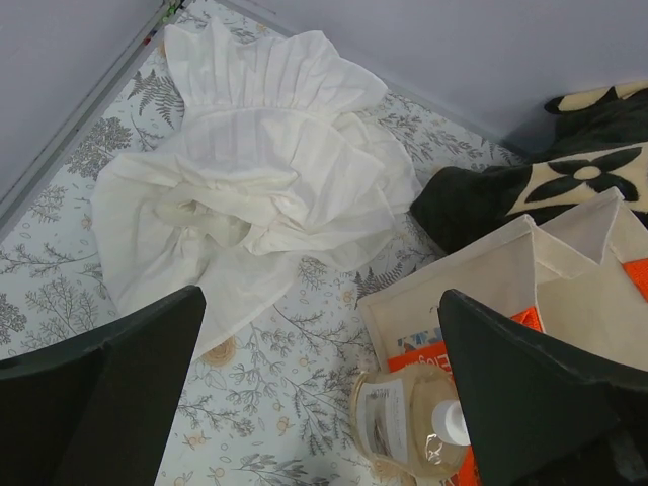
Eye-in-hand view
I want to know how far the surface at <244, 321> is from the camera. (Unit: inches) The surface at <244, 321> sits about 17.1 inches away.
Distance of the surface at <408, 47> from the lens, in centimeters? The surface at <408, 47> sits about 59.7 centimeters away.
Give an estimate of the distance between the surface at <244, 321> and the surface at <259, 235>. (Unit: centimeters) My estimate is 9.7 centimeters.
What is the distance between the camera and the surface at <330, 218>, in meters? Roughly 0.478 meters.
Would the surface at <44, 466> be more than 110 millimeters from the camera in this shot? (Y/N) N
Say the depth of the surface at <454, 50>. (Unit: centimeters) Around 57.9 centimeters.
